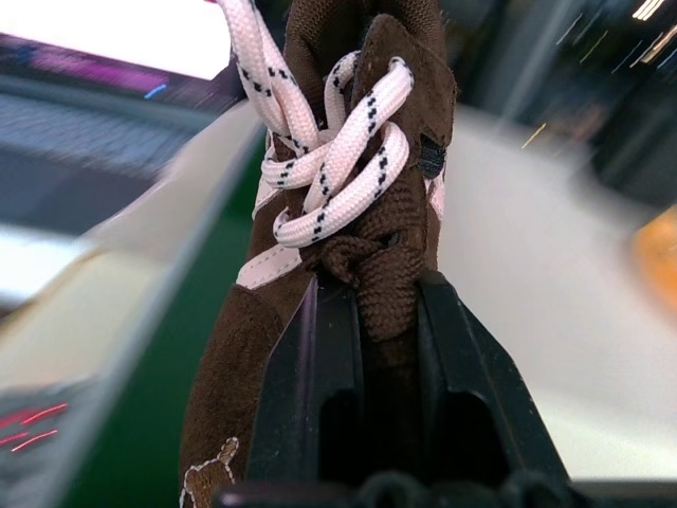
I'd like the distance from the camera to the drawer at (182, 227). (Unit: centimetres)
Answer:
not visible
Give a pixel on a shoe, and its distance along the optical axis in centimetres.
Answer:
(339, 243), 7.8 cm
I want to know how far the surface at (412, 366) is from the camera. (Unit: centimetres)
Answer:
7.2
